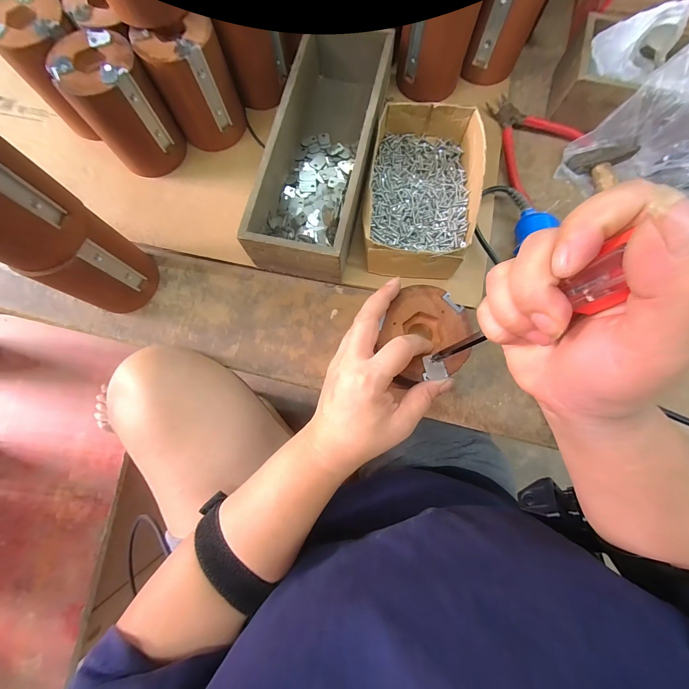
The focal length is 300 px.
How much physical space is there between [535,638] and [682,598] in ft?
0.36

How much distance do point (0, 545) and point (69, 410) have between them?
9.20 inches

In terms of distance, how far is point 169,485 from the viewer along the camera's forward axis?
26.2 centimetres

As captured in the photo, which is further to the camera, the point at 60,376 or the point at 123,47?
the point at 60,376

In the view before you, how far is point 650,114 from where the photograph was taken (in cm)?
33.0

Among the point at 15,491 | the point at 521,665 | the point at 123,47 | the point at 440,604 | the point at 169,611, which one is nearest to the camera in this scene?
the point at 521,665

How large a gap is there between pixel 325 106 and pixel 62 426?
690 mm

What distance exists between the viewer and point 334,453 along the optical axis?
0.686 ft

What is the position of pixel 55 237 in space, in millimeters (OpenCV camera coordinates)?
(-230, -85, 236)

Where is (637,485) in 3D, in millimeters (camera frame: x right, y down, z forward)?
(147, 71, 149)

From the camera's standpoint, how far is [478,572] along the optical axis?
0.16m

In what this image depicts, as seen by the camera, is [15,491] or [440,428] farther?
[15,491]

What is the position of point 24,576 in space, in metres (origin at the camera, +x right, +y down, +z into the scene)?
(-0.539, 0.391, 0.500)

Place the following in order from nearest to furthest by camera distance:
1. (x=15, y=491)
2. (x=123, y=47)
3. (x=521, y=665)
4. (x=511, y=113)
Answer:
(x=521, y=665) < (x=123, y=47) < (x=511, y=113) < (x=15, y=491)

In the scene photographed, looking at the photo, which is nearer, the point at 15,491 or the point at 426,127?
the point at 426,127

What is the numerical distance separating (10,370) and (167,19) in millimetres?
652

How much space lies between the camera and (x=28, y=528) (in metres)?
0.51

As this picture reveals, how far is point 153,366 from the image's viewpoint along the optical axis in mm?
261

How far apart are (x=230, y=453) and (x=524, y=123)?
1.693 feet

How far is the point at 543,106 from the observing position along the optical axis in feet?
1.30

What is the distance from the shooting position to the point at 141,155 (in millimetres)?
331

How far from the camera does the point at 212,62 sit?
301mm

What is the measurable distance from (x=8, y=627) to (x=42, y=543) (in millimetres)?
131
